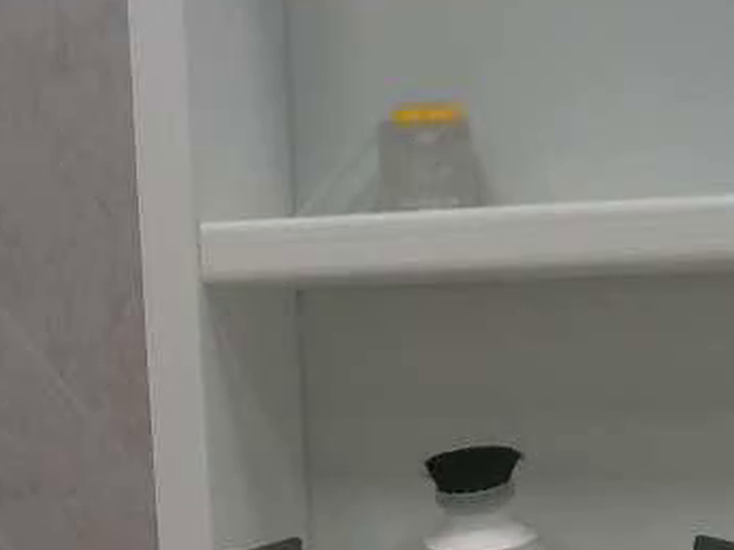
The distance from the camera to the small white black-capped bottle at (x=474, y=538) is 25.2cm.
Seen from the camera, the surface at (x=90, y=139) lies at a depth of 37.3cm.
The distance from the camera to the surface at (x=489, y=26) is 32.6cm.
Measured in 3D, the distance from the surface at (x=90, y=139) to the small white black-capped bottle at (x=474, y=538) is 23.6cm.
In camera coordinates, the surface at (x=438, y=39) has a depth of 33.0cm.
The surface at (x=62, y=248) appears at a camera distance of 37.6cm.
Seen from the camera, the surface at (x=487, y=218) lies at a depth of 23.1cm.
